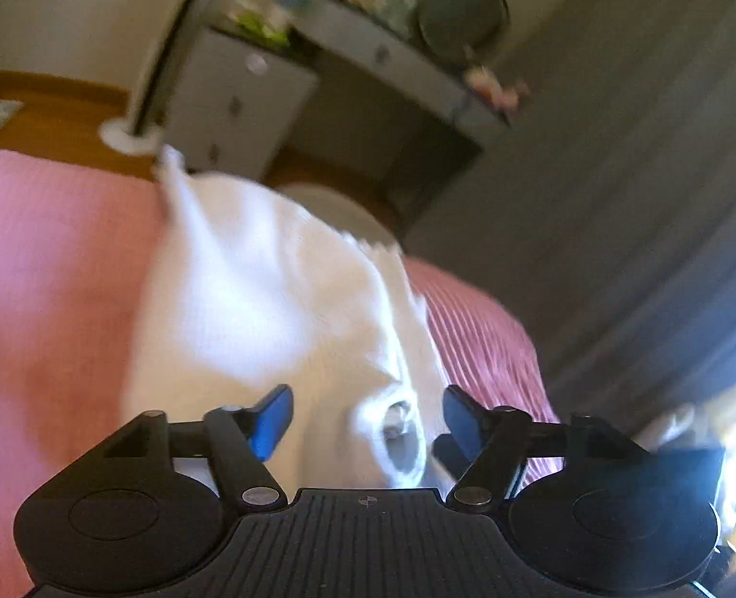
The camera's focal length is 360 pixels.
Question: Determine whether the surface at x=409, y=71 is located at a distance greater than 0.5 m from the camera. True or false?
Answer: true

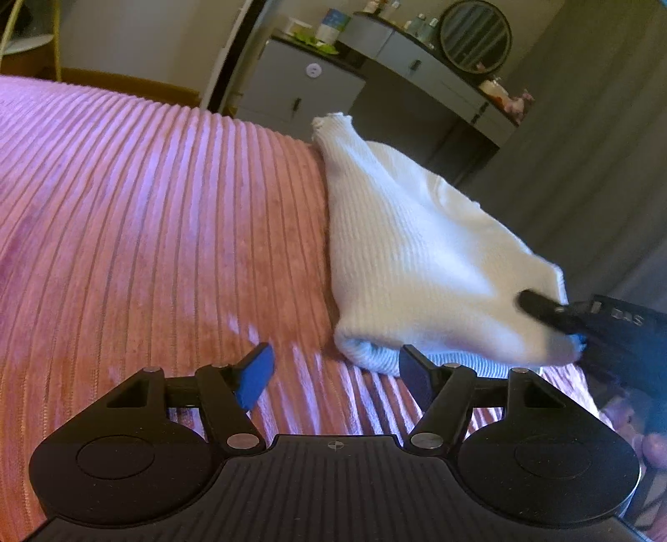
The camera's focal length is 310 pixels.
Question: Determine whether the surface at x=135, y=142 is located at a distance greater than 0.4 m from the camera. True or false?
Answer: false

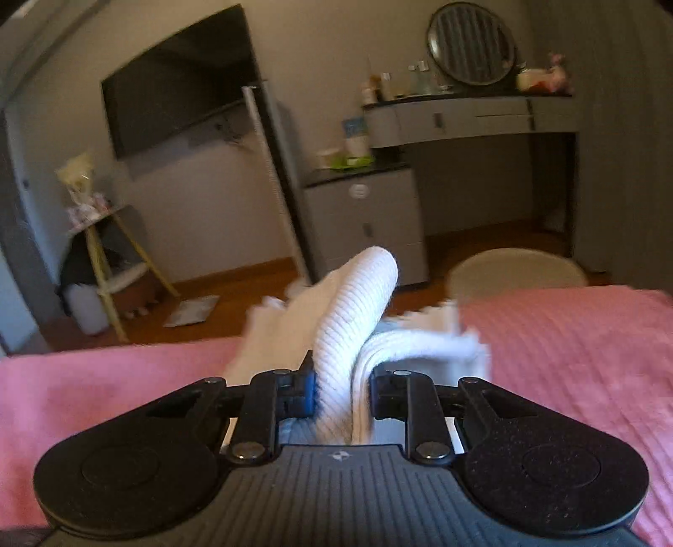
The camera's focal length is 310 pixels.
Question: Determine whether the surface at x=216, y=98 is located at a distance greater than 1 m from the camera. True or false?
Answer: true

